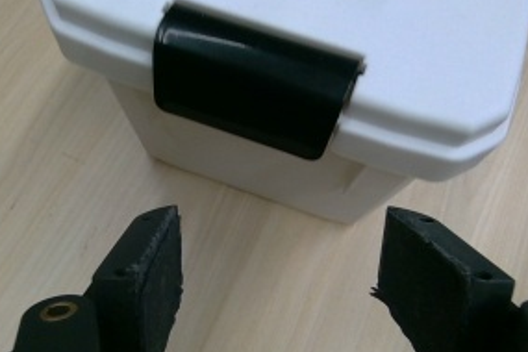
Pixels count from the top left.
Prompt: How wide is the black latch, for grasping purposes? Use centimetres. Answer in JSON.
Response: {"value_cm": 3.5}

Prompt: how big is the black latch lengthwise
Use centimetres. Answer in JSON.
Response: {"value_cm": 6.5}

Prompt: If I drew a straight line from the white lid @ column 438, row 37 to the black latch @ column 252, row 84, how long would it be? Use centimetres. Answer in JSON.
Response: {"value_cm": 6.6}

